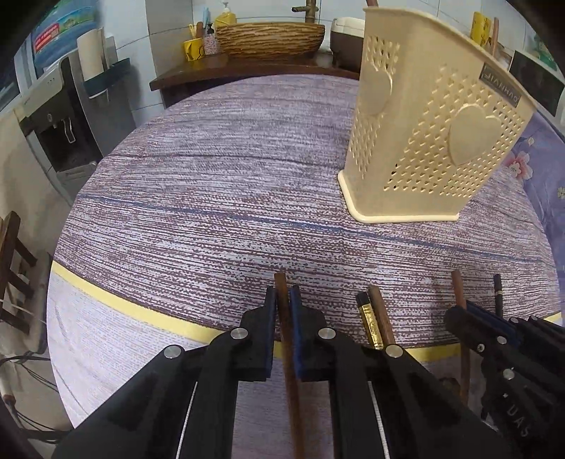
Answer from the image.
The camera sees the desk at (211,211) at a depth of 170 mm.
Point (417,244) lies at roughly 158 mm from the camera.
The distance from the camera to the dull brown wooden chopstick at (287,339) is 112 mm.
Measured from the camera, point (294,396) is 98 mm away.
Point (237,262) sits 147 mm from the camera.
